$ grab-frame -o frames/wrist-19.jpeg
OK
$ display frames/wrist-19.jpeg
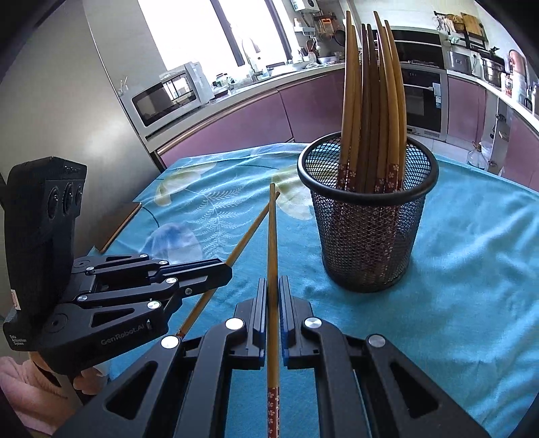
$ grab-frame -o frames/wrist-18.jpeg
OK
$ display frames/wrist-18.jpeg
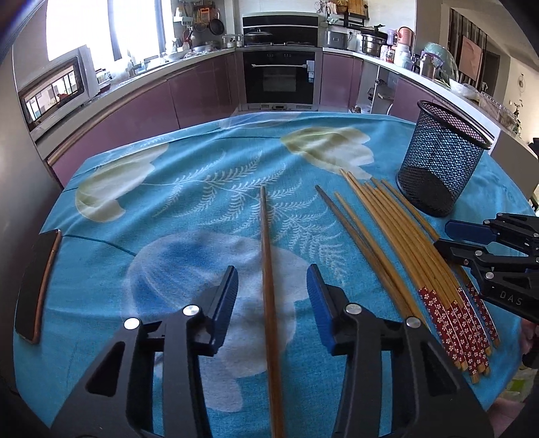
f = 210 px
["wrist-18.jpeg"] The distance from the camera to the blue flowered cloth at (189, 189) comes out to 194 mm.
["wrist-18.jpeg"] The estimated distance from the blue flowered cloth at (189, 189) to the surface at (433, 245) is 239 mm.
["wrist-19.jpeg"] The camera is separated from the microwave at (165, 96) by 698 mm.
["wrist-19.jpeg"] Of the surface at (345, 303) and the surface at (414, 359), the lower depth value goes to the surface at (414, 359).
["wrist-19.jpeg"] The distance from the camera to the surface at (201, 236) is 259 mm.
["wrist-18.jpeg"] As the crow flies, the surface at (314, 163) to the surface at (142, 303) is 214 mm.
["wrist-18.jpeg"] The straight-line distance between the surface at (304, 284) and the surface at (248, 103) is 2423 mm.
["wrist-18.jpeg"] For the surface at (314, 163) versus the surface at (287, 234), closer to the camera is the surface at (287, 234).
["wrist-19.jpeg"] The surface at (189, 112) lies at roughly 815 mm from the camera.
